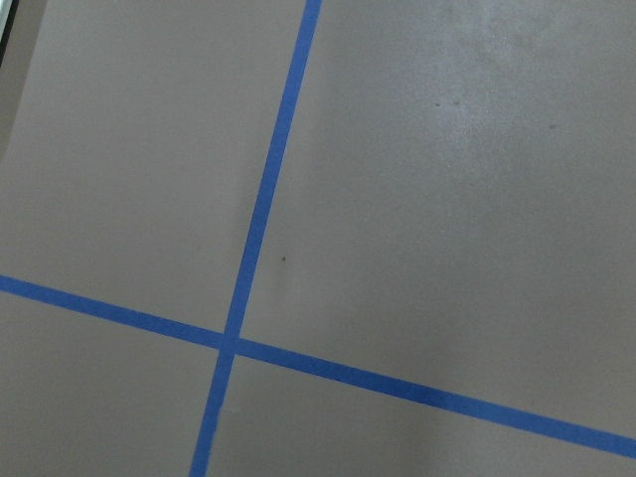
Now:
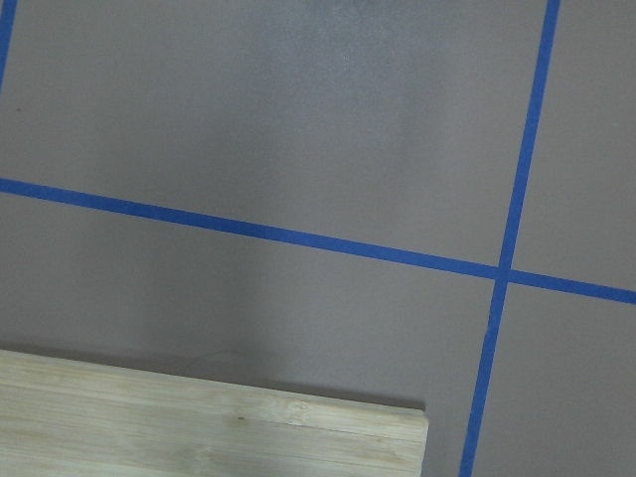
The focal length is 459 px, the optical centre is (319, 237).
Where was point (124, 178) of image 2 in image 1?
[408, 351]
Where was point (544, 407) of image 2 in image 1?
out of view
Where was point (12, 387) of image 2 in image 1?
out of view
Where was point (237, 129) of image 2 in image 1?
[562, 294]
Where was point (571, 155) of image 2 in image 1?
out of view
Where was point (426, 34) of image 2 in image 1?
out of view
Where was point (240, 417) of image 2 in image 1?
out of view
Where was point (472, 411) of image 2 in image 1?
out of view
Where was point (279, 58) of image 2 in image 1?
[623, 199]
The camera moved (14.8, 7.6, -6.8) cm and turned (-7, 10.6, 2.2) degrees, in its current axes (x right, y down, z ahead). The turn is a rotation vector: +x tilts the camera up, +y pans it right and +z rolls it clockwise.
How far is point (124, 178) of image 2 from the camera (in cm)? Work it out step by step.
In image 1: (408, 351)
Lens distortion: small
Corrected for the turn = (408, 351) rotated by (7, -10.6, -2.2) degrees = (324, 290)
Parallax in x = 324 - 124 = 200 px
Pixels from centre = 324 - 319 = 5 px
Depth = (focal length · move right - pixels from centre · move ahead) / parallax = (459 · 14.8 - 5 · (-6.8)) / 200 = (6793.2 - (-34)) / 200 = 6827.2 / 200 = 34.1 cm
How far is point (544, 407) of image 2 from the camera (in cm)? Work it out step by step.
In image 1: out of view, so can't triangulate
Depth ≈ 36.1 cm
